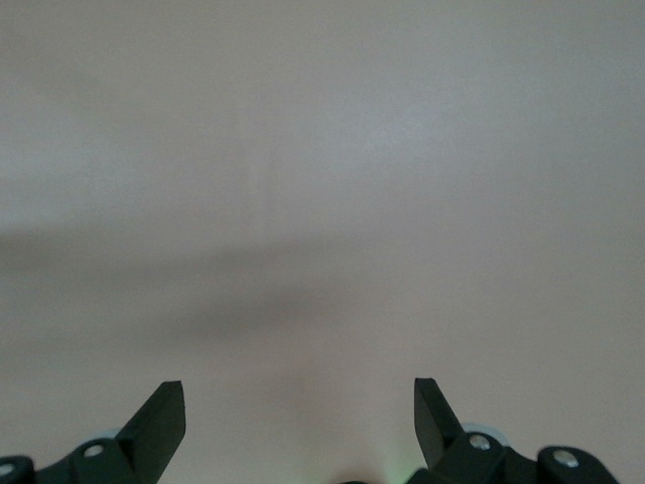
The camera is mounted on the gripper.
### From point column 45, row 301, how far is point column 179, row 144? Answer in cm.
~37.7 cm

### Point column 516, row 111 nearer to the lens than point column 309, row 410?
yes

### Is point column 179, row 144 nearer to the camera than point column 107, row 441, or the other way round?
point column 107, row 441

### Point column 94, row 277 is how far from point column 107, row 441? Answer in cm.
~66.6 cm

